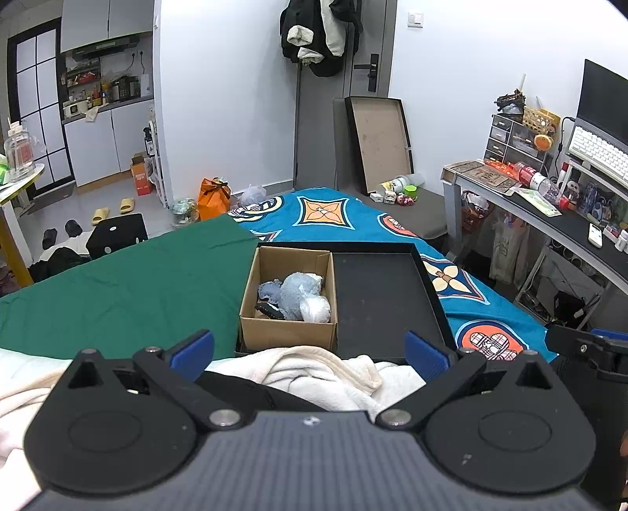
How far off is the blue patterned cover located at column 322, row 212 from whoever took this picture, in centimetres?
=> ~92.8 centimetres
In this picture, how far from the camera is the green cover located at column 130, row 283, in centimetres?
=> ~63.4 centimetres
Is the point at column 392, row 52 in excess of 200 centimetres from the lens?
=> no
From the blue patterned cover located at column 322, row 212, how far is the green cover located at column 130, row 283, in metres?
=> ~0.611 metres
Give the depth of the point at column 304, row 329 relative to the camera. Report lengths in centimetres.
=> ~44.0 centimetres
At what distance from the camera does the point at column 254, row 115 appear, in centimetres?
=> ~168.4 centimetres
